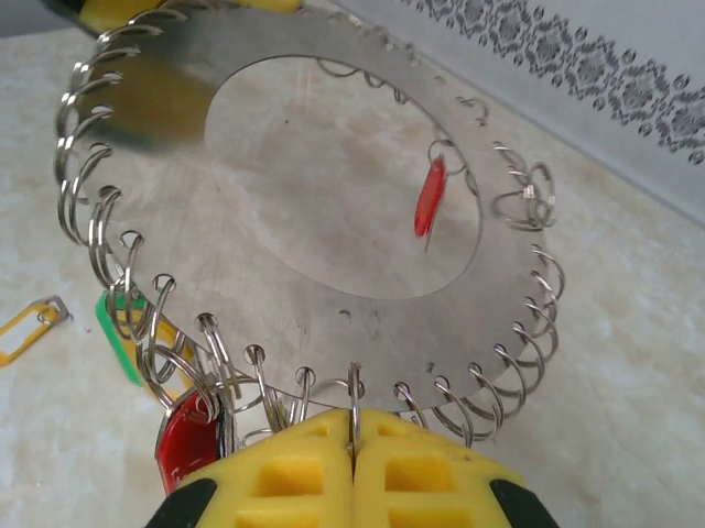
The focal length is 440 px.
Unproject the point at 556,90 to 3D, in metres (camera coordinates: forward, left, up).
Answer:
(0.542, -0.258, 0.225)

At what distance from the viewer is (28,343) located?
0.888 feet

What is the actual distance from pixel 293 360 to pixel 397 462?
0.115 feet

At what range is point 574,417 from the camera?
0.294 meters

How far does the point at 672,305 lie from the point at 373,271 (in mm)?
266

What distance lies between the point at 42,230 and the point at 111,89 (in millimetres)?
296

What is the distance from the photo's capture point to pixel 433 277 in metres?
0.357

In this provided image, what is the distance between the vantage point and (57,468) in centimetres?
23.2

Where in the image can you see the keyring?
(275,319)

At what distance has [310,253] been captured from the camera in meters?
0.354

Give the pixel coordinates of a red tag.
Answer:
(427, 200)

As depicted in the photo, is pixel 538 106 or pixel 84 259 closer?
pixel 84 259

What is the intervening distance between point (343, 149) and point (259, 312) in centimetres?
38.1

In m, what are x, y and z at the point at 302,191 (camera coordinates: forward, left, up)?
(0.402, 0.047, 0.071)

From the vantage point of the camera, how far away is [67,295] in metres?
0.299

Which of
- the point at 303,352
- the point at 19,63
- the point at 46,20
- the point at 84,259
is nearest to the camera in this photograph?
the point at 303,352

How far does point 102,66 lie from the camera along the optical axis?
0.102 meters

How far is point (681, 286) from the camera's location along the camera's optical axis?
0.392 m

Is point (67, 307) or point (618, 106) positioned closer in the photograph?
point (67, 307)
